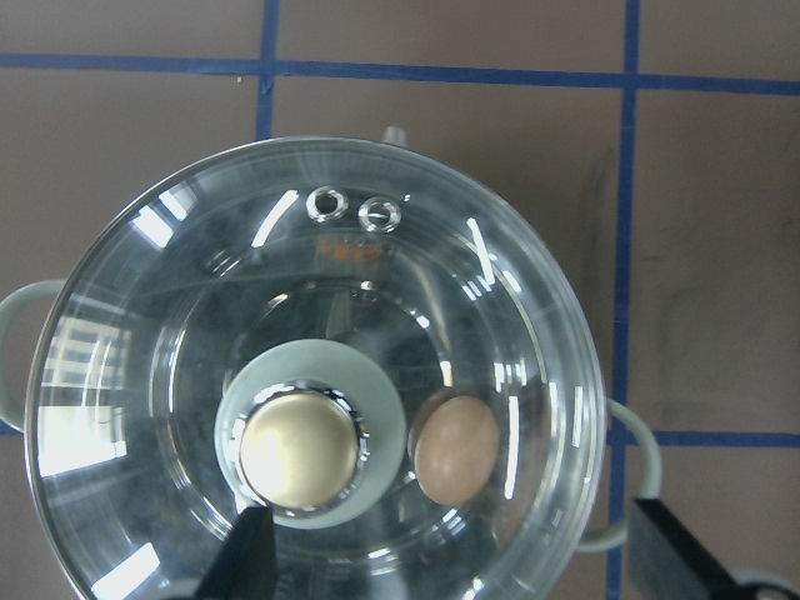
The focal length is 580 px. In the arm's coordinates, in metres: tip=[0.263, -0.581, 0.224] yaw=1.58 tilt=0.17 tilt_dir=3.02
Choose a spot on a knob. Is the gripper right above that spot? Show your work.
Knob: at (300, 450)
Going straight down, the gripper lands at: (423, 438)
Offset right in the picture ≈ -0.044 m
Offset up in the picture ≈ 0.013 m (measured parallel to the ground, though from here the point appears below the landing spot)
Picture right, in the arm's axes = (cos(yaw), sin(yaw)) = (cos(1.58), sin(1.58)) = (-0.009, 1.000)
Picture up, in the arm's axes = (-sin(yaw), cos(yaw)) = (-1.000, -0.009)
Move = offset right × picture right + offset up × picture up = -0.044 × (-0.009, 1.000) + 0.013 × (-1.000, -0.009) = (-0.013, -0.044) m
New position = tip + move = (0.263, -0.581) + (-0.013, -0.044) = (0.250, -0.625) m
Length of the move = √((-0.013)² + (-0.044)²) = 0.046 m
Lined up (within 0.02 m)? 0.046 ≥ 0.02, so no
